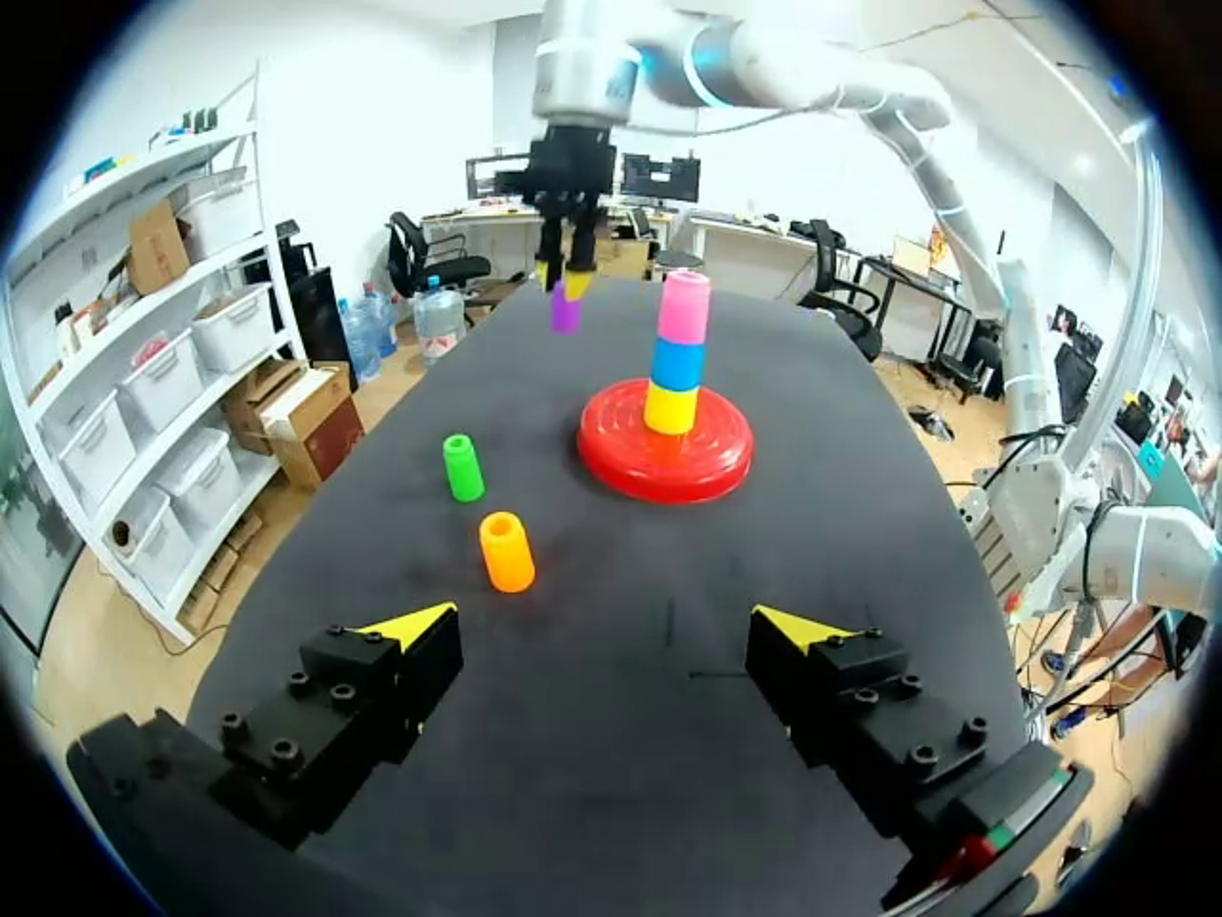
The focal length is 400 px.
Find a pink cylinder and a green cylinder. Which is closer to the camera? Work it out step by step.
Pink cylinder: pixel (684, 291), depth ≈ 25.0 cm
Green cylinder: pixel (464, 476), depth ≈ 31.2 cm
Depths: 25.0 < 31.2
Closer to the camera: pink cylinder
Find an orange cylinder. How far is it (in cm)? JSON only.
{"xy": [503, 535], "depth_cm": 25.2}
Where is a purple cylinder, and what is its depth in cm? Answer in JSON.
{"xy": [566, 310], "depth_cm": 41.7}
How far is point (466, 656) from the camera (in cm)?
22.4
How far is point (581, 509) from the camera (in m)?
0.332
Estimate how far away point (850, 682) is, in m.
0.063
